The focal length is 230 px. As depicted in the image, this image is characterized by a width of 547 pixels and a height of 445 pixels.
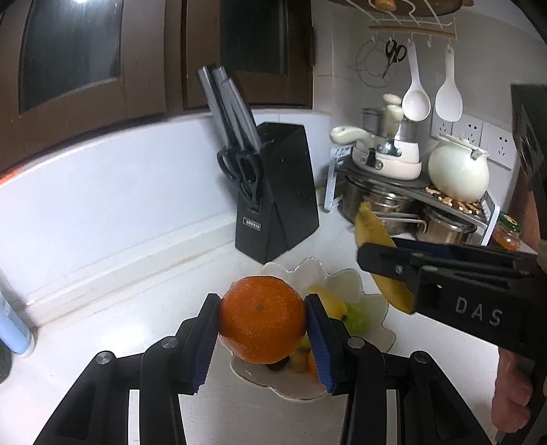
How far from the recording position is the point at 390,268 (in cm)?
11.7

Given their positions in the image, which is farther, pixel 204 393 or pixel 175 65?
pixel 175 65

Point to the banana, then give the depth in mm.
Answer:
[374, 230], 152 mm

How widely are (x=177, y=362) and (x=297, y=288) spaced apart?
0.262 metres

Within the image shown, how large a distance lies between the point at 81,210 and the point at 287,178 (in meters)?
0.329

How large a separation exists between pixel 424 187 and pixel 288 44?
1.541 feet

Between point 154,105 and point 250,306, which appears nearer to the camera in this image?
point 250,306

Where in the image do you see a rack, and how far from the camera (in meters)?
(415, 191), 0.422 meters

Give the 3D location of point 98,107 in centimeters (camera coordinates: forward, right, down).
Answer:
(24.1, -25.8, -18.1)

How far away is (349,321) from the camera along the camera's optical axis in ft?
0.773

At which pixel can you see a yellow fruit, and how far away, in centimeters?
(331, 301), 23.5 centimeters

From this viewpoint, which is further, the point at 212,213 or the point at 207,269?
the point at 212,213

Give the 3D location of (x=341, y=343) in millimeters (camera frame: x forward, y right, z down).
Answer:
(72, 25, 43)

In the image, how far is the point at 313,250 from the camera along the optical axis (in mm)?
448

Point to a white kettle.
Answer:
(458, 170)

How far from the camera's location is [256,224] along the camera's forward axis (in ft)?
1.279

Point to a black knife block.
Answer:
(276,196)

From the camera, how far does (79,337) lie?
0.743ft

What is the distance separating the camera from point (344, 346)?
6.9 centimetres

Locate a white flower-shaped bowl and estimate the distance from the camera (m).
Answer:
(372, 310), 0.252 m

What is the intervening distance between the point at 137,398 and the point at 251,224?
32.2 cm

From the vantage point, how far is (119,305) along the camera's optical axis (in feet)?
0.977

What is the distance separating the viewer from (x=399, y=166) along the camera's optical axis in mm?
433
